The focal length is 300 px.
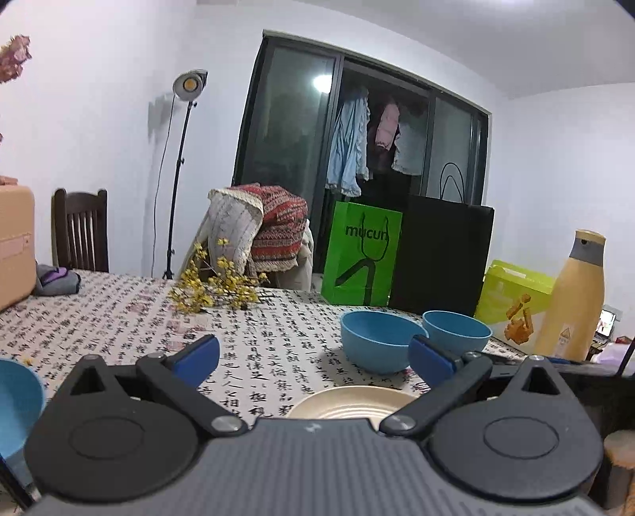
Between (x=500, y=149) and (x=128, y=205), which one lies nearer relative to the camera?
(x=128, y=205)

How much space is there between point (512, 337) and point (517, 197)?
8.885 ft

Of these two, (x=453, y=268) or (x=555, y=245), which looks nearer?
(x=453, y=268)

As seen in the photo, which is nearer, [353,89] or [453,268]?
[453,268]

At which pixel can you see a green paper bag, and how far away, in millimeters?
(361, 258), 787 millimeters

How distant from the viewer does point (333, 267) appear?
0.804 m

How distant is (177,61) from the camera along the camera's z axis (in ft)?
5.339

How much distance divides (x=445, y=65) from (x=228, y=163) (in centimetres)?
227.6

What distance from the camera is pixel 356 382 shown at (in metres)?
0.424

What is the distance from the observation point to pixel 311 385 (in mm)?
400

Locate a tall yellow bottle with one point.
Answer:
(576, 298)

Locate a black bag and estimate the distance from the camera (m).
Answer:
(441, 258), 0.765 m

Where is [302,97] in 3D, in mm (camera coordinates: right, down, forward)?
(-101, -1317, 2088)

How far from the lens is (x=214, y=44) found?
1.689 m

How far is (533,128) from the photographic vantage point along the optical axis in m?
2.308

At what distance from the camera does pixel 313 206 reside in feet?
7.547

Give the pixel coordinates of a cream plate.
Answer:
[349,403]

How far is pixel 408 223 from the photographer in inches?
31.23

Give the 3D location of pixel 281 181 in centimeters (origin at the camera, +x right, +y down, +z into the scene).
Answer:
(-25.3, -63.1, 221.0)

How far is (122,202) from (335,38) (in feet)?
6.680

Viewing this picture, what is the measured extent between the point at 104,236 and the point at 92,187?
22.4 cm
